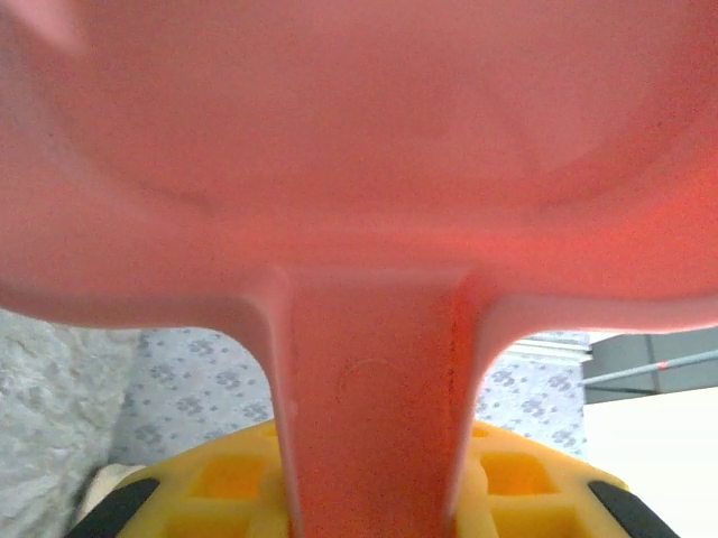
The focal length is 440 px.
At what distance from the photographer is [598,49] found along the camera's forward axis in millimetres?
72

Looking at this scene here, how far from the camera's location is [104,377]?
0.695 metres

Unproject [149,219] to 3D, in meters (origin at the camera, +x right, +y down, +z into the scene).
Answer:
(-0.036, -0.008, 0.073)

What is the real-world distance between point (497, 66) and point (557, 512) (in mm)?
69

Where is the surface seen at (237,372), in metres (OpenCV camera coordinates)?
(-0.257, 0.208, 0.888)

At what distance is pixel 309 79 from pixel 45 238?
47mm

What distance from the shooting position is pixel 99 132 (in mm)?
76

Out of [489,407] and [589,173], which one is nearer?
[589,173]

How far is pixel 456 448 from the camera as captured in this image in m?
0.061

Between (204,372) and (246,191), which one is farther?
(204,372)

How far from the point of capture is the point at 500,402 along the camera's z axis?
0.941 meters

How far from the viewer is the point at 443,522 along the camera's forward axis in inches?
2.47

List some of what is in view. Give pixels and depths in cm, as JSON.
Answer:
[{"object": "pink dustpan", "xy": [359, 136], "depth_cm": 7.5}]

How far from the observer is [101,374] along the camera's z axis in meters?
0.685

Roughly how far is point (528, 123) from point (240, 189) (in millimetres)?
51

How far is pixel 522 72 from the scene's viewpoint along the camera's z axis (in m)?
0.073

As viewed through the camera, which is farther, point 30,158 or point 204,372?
point 204,372

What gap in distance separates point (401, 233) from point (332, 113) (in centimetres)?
2.4
